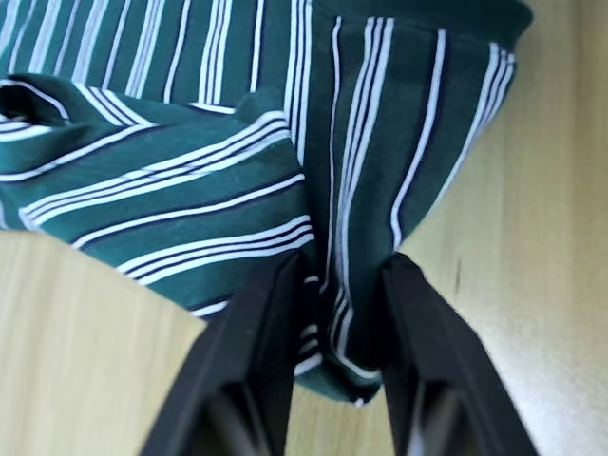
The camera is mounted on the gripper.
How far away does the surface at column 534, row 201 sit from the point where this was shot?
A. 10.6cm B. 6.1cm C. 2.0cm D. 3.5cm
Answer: A.
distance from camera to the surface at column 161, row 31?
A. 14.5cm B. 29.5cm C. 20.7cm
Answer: A.
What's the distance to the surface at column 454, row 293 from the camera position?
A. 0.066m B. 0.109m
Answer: B.
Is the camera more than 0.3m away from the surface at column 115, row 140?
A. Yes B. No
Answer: B.
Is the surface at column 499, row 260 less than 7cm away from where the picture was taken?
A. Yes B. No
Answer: B.
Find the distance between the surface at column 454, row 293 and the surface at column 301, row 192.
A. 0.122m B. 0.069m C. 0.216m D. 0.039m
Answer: B.
